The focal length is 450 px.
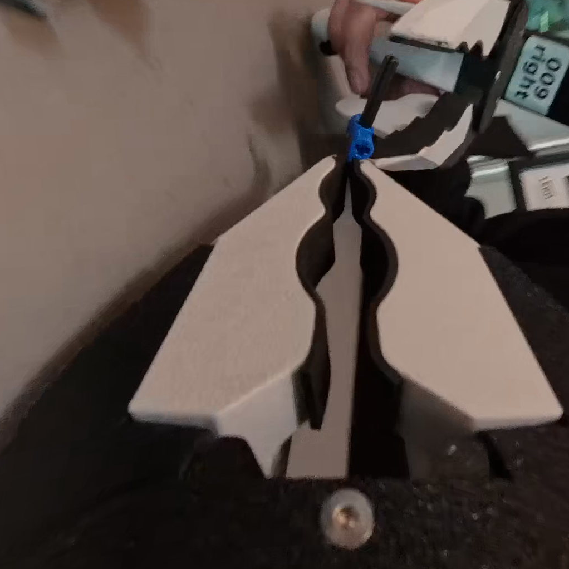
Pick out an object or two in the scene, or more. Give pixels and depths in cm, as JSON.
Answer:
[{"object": "small blue connector", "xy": [359, 143], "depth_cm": 13.9}, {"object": "thin black axle", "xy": [378, 93], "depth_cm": 14.2}]

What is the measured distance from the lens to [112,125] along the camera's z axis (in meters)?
0.105

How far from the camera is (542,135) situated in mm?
3611

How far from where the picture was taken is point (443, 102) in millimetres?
201

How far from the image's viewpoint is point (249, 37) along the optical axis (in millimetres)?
182

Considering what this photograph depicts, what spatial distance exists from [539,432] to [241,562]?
42mm

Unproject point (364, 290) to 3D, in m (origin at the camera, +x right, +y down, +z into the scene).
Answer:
(0.059, 0.002, 0.318)

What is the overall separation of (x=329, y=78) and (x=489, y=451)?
0.303 meters

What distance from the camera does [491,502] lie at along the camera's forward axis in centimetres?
5.3

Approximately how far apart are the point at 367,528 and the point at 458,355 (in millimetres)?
30

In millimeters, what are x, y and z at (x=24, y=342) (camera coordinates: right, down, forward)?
(-42, 8, 84)

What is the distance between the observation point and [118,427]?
71 mm

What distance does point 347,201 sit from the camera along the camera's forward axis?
0.955 ft

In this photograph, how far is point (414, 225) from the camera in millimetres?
99

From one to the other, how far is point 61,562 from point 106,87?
90 mm
